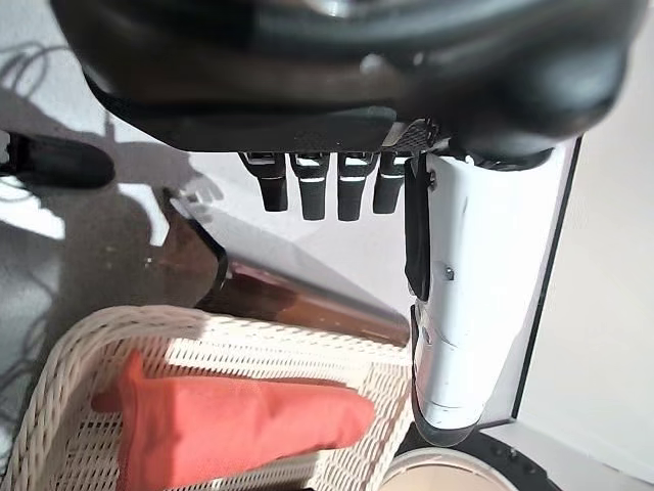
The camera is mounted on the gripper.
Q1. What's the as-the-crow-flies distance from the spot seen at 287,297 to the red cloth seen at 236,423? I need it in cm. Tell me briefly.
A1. Looks like 11.3 centimeters.

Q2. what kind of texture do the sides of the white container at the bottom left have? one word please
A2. woven

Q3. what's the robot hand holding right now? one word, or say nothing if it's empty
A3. nothing

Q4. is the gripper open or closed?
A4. it's open, with the thumb held well apart from the fingers.

